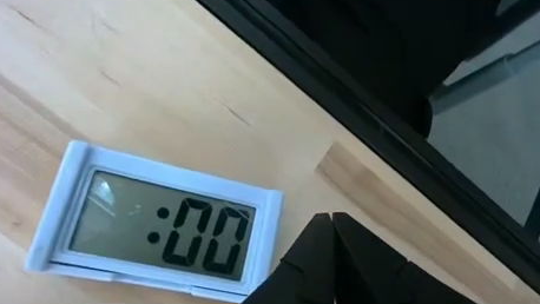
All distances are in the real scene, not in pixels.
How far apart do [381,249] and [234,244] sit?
0.046 metres

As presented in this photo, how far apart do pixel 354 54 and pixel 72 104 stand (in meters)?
0.105

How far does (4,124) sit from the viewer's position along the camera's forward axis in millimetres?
115

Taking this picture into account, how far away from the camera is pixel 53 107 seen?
4.71 inches

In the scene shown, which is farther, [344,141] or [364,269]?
[344,141]

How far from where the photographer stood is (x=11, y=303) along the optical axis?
10.4cm

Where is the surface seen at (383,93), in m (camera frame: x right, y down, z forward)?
(0.048, -0.025, 0.159)

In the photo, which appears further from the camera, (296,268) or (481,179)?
(481,179)

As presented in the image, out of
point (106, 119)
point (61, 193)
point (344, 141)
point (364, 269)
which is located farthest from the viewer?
point (344, 141)

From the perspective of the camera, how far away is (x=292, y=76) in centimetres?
14.3

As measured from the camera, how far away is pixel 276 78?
14.2cm

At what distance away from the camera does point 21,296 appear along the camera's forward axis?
10.5 centimetres

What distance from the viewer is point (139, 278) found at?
0.332 ft

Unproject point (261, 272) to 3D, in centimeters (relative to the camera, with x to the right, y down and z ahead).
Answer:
(-0.2, 3.4, 10.9)

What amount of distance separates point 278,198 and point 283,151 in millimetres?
24

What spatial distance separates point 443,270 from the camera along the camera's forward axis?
0.465 ft

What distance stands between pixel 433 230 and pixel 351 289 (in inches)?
3.25

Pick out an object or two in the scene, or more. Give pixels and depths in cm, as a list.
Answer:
- bench [13, 74]: 11.9 cm
- small digital clock [151, 224]: 10.5 cm
